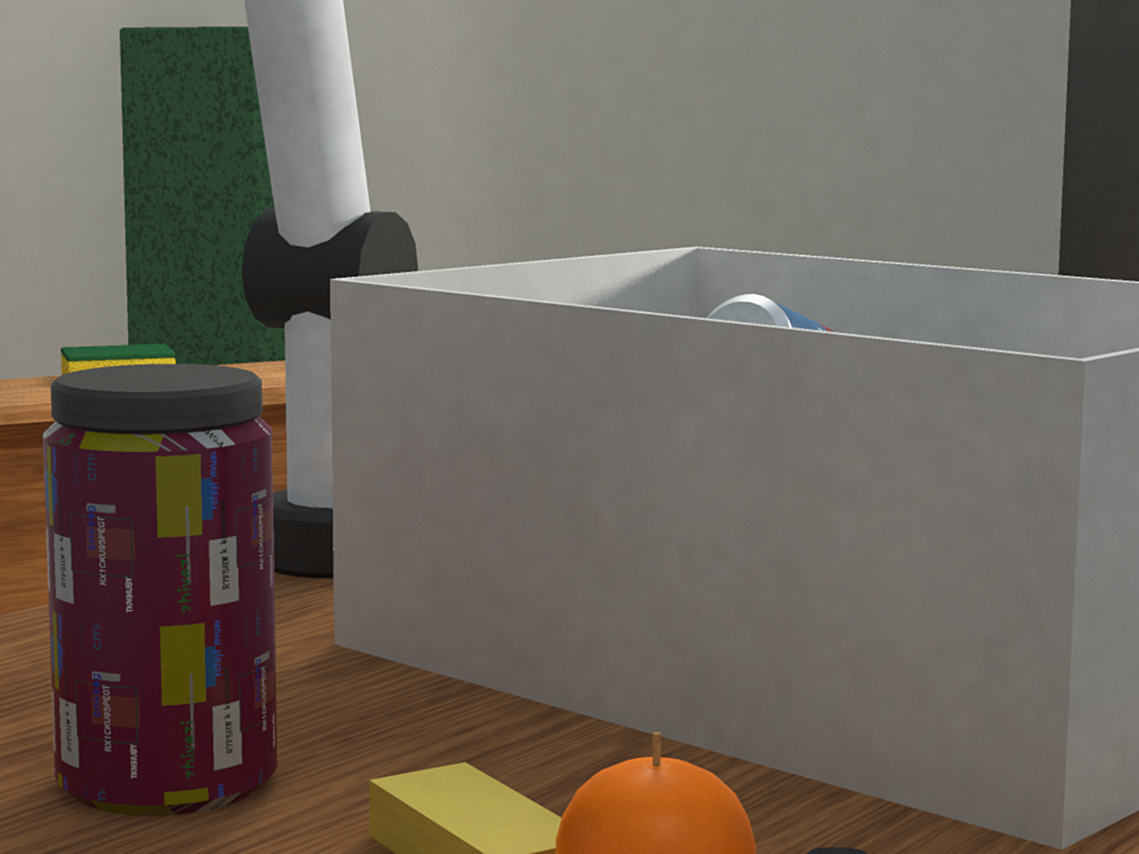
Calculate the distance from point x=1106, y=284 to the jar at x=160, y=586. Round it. Approximately 47 cm.
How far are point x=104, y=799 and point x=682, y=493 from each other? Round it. Approximately 25 cm.
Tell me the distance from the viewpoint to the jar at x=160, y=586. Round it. Approximately 74 cm.
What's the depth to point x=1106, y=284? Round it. Approximately 98 cm.
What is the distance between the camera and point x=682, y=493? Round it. Approximately 83 cm.
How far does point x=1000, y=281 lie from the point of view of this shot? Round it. Approximately 102 cm.
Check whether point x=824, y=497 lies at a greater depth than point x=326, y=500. No.
